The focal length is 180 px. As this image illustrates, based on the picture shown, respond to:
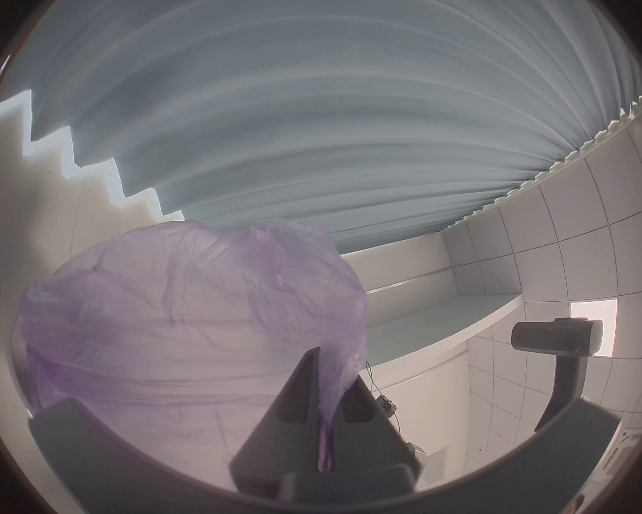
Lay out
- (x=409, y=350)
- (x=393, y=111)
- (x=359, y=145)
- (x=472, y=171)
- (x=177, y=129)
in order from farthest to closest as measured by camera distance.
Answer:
(x=409, y=350), (x=472, y=171), (x=359, y=145), (x=393, y=111), (x=177, y=129)

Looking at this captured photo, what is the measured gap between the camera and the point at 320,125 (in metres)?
0.445

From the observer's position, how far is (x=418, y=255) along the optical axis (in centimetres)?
258.0

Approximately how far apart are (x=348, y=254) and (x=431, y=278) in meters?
1.350

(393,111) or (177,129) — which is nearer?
(177,129)

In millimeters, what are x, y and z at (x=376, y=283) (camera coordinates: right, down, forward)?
(775, 372, 2533)

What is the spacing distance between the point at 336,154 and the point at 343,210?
0.489 m

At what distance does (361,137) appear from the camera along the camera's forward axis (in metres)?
0.490

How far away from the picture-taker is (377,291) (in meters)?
2.524

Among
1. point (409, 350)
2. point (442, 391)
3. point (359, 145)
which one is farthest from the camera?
point (442, 391)

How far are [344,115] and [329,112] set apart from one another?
1.76 inches

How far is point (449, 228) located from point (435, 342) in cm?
183.9

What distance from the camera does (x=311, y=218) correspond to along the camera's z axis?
1119 mm

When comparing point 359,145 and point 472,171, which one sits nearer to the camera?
point 359,145

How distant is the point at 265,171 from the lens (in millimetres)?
634

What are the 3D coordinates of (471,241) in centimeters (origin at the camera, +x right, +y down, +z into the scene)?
(201.0, -19.9, 203.8)

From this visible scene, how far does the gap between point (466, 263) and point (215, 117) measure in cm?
303.4

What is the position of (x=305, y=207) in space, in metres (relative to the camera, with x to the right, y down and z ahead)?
(-0.081, -0.266, 0.964)

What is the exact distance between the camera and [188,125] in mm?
369

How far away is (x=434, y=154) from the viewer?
2.236 feet

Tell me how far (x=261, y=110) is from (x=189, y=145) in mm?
225

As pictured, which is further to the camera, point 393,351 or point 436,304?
point 436,304

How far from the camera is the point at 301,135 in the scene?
45.5 centimetres
